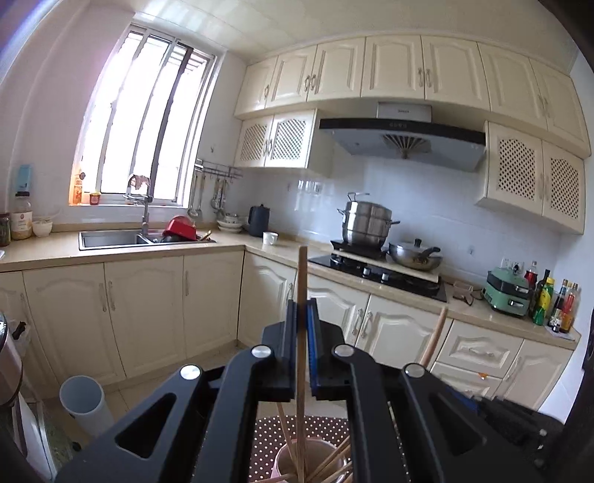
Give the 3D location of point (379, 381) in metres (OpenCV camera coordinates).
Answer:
(0.027, 0.044, 0.064)

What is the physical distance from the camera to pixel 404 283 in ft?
3.48

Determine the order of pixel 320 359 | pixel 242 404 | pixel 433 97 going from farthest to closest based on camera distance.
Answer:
pixel 433 97, pixel 320 359, pixel 242 404

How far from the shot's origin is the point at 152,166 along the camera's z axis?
52.94 inches

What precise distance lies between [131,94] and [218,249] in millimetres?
1332

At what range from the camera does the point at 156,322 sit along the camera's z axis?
98.6 centimetres

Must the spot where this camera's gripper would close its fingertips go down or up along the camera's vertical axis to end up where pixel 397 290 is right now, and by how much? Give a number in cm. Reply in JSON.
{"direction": "down", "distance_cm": 15.3}

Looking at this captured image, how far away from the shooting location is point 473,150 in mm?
793

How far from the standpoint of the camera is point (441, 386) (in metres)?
0.06

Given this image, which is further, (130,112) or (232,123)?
(232,123)

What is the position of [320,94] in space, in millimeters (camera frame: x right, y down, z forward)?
(136, -983, 1222)

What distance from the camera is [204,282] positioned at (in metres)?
1.21

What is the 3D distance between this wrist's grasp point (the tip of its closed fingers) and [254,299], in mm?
1349

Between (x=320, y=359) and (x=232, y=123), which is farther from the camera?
(x=232, y=123)

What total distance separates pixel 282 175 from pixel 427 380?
2.05 meters

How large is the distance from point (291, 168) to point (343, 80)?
73.4 cm

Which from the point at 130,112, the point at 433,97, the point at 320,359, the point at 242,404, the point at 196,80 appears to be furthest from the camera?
the point at 196,80

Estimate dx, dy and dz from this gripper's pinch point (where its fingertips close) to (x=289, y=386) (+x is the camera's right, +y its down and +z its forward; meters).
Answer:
(-0.003, 0.013, -0.062)

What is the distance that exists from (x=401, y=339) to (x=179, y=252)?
114.4 cm

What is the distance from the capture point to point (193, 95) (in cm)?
143.7

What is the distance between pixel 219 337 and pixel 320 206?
123.7cm

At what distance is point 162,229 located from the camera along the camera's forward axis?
1.41 meters

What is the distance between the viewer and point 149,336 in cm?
95.3

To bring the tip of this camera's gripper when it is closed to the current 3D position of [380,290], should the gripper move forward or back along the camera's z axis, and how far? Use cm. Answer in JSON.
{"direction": "forward", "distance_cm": 83.2}

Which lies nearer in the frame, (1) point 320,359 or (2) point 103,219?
(1) point 320,359

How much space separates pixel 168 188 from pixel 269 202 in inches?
36.33

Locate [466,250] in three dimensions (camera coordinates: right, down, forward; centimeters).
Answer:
(106.8, 1.1, 118.2)
